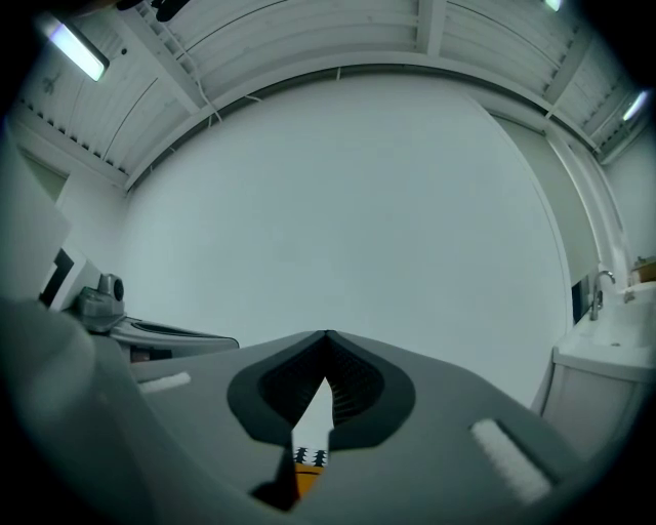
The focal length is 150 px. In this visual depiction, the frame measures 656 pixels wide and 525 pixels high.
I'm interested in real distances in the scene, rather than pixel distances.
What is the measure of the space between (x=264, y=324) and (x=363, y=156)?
0.721 meters

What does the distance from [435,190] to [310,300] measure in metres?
0.573

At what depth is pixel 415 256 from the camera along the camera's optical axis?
43.3cm

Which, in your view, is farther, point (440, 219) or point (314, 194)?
point (314, 194)

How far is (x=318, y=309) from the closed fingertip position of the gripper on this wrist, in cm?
36.6

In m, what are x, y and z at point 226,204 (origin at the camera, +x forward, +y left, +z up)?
(0.632, 0.478, 0.254)

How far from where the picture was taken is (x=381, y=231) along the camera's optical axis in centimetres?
47.0

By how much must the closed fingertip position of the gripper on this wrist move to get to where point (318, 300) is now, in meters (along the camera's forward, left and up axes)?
(0.356, 0.023, -0.076)

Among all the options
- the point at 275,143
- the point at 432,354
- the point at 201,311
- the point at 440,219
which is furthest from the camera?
the point at 275,143

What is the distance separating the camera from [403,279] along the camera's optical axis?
1.403ft

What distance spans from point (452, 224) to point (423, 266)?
0.185 m

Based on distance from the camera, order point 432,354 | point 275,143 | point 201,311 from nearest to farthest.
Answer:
point 432,354, point 201,311, point 275,143

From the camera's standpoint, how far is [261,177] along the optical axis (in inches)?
24.37

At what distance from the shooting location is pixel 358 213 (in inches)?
19.55

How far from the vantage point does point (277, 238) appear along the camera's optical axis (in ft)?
1.757

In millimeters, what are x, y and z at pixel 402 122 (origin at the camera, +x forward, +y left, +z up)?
(554, -351, 645)

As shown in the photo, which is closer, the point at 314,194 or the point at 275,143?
the point at 314,194

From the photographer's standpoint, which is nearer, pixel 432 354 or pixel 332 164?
pixel 432 354

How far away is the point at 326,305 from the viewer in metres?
0.456

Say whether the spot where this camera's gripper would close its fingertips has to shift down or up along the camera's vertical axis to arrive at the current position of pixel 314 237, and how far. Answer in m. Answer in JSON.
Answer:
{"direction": "up", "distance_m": 0.124}

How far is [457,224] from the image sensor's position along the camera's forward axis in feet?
1.392

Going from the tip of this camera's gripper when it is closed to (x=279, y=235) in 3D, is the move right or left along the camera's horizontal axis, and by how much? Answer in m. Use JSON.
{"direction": "left", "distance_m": 0.166}

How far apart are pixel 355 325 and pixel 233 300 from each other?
1.459 ft

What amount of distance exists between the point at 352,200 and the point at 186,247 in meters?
0.836

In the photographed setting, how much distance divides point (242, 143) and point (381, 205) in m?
0.889

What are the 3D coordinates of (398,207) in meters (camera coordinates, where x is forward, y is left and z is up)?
(0.475, -0.232, 0.169)

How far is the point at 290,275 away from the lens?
1.630 feet
